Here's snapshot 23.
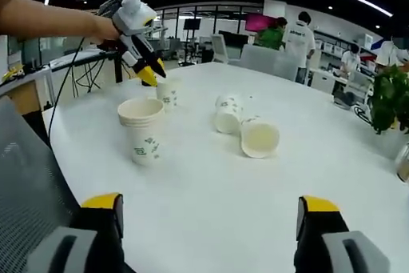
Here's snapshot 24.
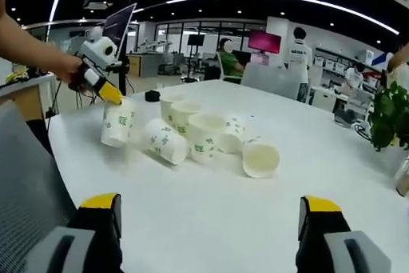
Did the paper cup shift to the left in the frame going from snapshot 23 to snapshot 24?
yes
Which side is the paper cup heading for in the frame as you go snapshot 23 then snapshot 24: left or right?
left
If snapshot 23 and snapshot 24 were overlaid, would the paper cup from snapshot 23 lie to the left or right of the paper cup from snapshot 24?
right
